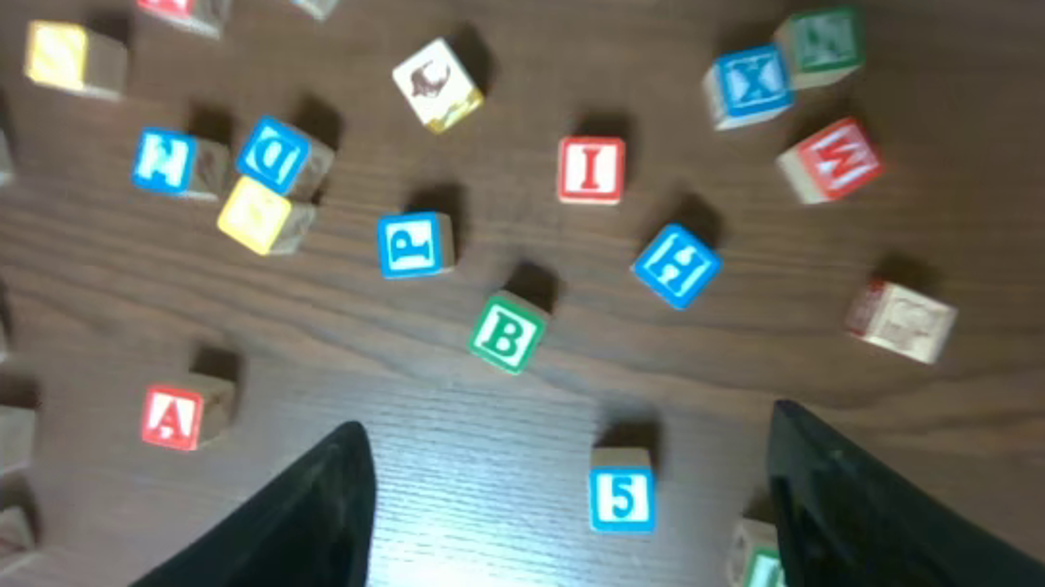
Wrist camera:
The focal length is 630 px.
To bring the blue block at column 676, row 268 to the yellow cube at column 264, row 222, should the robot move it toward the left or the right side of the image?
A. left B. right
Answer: A
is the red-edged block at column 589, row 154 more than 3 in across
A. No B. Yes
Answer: A
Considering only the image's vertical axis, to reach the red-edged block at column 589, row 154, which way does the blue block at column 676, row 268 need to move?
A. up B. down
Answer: A
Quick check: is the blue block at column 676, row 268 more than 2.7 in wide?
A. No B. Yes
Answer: A
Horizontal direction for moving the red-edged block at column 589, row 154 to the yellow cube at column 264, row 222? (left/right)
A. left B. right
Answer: A
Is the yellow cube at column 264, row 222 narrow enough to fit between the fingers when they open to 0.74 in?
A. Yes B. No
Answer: B
